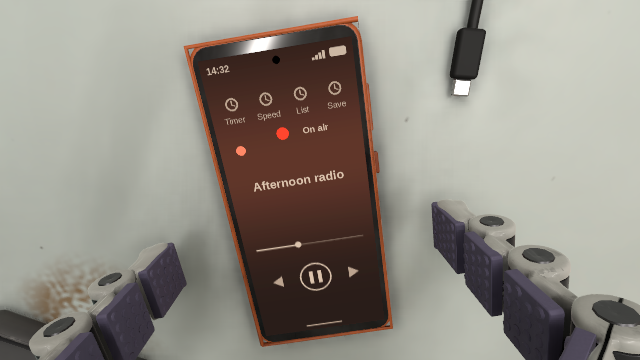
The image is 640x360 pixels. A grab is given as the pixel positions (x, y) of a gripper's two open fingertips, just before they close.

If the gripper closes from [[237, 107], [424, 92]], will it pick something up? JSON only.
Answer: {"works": false, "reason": "finger_hits_object"}

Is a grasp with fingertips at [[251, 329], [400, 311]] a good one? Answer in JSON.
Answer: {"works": false, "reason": "off_balance"}

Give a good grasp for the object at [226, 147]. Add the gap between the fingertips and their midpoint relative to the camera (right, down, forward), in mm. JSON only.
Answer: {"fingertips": [[220, 212], [389, 187]], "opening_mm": 90, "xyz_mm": [-8, 11, 169]}

